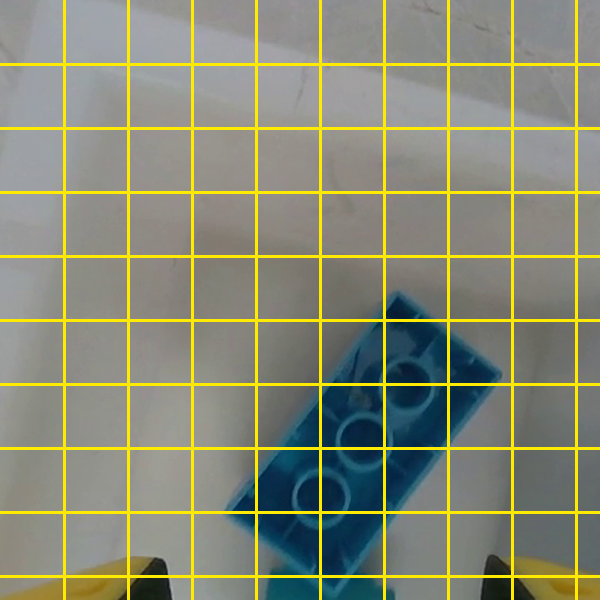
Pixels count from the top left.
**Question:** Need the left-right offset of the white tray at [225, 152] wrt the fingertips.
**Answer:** Left: 16mm.

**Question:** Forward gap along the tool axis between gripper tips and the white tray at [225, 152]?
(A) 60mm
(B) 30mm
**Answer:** B

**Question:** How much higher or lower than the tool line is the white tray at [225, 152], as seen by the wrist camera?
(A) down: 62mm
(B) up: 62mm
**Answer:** B

